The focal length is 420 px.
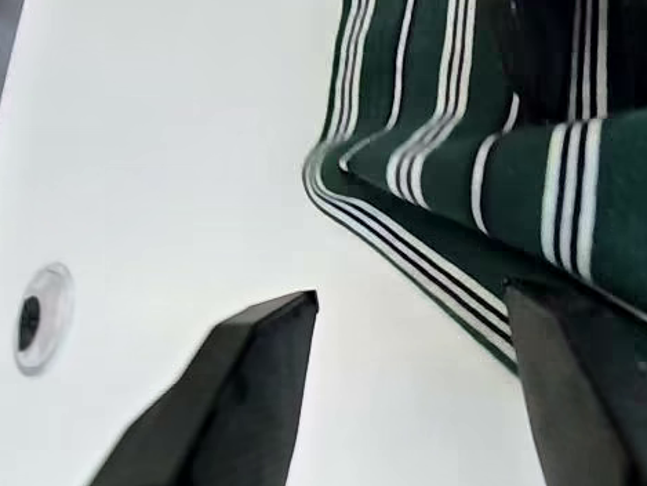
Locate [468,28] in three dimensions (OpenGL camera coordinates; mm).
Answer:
(52, 76, -149)

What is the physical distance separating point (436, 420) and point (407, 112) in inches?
4.37

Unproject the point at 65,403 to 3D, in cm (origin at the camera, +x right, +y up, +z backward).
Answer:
(-16.6, -10.5, -29.0)

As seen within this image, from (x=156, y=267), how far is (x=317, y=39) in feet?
0.502

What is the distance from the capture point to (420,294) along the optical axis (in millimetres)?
135

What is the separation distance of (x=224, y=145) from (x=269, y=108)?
3.6 cm

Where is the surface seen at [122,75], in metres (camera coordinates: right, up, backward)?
(-0.143, 0.119, -0.336)

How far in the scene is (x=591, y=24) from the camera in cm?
10.9

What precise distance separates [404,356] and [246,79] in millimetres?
176

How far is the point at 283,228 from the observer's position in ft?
0.638

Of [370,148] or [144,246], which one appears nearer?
[370,148]

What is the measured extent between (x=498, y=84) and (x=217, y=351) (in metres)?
0.118

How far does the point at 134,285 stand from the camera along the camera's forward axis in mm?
268

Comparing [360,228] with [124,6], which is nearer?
[360,228]

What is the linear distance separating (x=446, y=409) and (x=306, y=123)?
0.455 ft

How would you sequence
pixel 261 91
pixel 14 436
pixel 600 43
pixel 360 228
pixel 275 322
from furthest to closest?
1. pixel 14 436
2. pixel 261 91
3. pixel 360 228
4. pixel 600 43
5. pixel 275 322

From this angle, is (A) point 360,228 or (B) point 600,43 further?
(A) point 360,228

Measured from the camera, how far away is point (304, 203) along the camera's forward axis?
18.9 centimetres

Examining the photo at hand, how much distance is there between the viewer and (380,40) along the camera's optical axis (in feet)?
0.579

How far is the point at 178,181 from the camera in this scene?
0.262m

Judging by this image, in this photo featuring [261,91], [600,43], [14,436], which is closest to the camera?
[600,43]

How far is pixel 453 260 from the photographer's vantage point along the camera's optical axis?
128mm

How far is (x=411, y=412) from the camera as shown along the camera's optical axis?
0.130m
